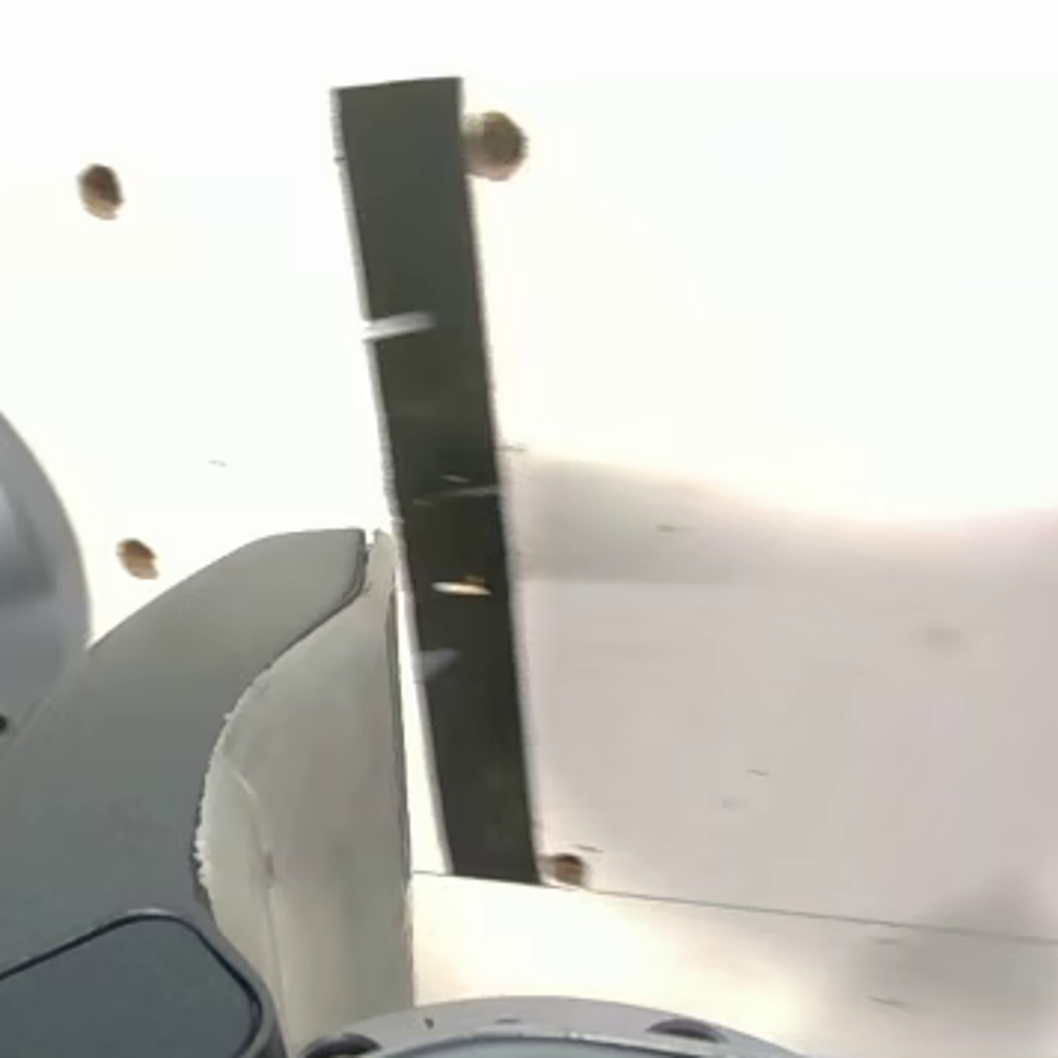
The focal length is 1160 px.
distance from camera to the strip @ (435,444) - 19.3 cm
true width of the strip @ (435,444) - 1.9 cm
